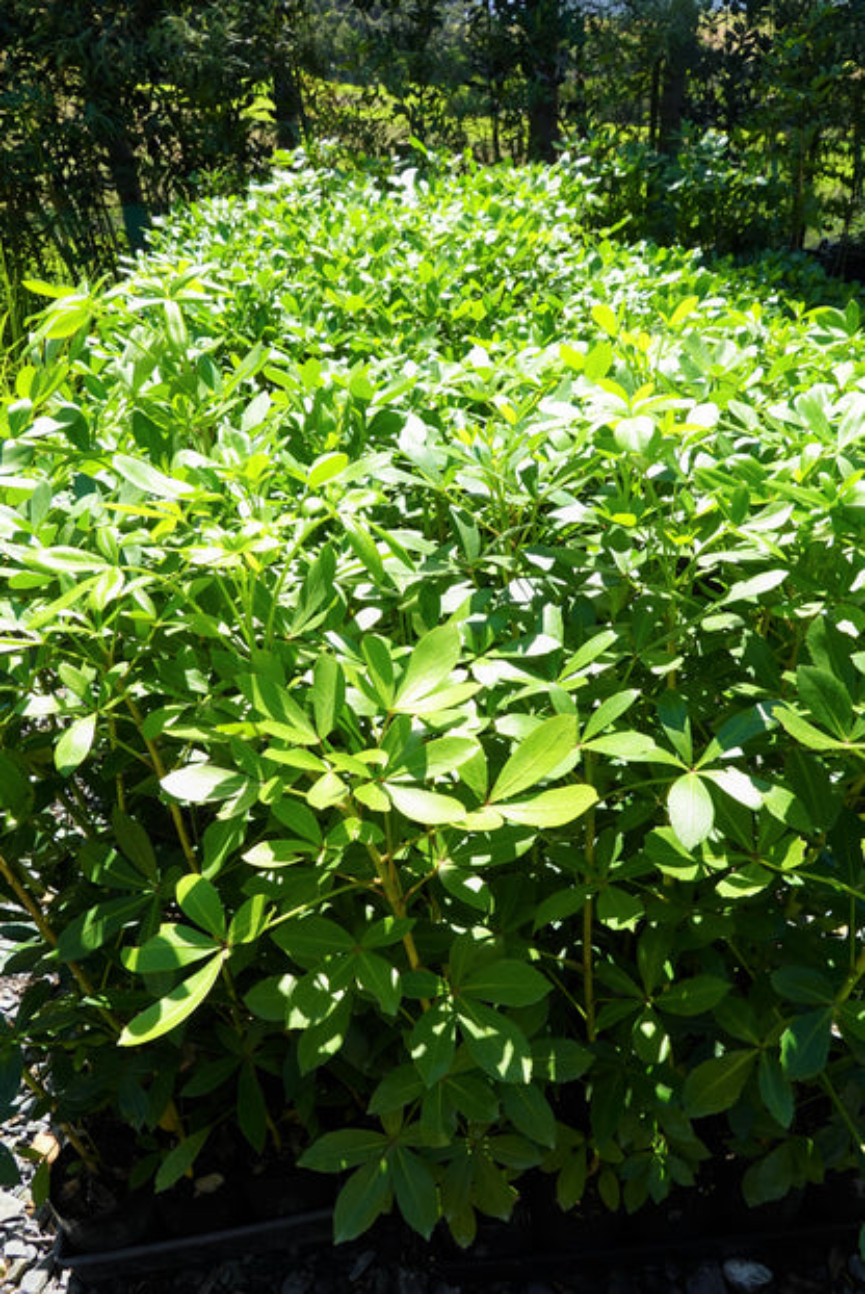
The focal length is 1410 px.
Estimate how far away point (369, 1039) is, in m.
1.681
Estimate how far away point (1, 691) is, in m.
1.573
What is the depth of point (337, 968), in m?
1.397
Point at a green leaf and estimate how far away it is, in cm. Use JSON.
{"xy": [173, 1005], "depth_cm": 132.9}
